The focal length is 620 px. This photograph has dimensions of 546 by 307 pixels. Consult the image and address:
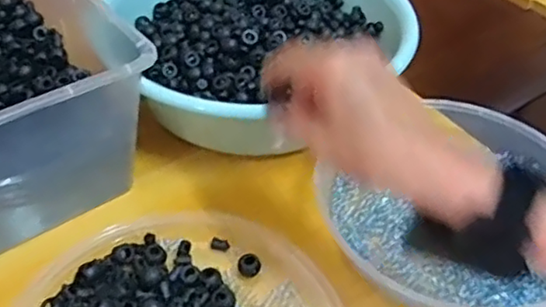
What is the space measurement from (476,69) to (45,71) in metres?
0.826

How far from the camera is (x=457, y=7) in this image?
1089 millimetres

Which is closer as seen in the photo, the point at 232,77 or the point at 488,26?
the point at 232,77

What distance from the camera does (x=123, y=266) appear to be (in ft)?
1.534

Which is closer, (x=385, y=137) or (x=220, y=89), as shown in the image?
(x=385, y=137)

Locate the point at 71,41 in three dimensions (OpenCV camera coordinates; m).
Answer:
(-0.189, -0.105, 0.569)

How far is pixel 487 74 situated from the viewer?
1.140 m

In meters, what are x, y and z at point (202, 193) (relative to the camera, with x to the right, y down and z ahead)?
(-0.064, 0.036, 0.555)

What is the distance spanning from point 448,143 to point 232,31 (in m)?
0.290

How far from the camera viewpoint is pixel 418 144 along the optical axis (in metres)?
0.327

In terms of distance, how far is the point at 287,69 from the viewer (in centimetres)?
37.7

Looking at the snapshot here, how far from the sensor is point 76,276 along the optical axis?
1.499ft

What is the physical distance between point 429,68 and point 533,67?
7.15 inches

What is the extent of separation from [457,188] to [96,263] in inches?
10.80

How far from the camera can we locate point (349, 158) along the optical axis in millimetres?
345

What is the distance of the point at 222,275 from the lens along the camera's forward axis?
0.478 meters

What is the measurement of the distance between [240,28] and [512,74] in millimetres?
727

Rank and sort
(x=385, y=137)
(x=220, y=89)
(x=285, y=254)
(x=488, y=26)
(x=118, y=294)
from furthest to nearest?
(x=488, y=26)
(x=220, y=89)
(x=285, y=254)
(x=118, y=294)
(x=385, y=137)

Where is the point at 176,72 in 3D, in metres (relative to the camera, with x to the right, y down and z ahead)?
(-0.089, -0.075, 0.563)

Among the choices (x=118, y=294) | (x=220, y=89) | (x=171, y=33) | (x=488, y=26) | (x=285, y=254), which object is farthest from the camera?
(x=488, y=26)

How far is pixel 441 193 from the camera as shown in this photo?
1.055 ft

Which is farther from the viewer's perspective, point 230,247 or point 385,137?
point 230,247

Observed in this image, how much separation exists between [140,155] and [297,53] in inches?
10.10
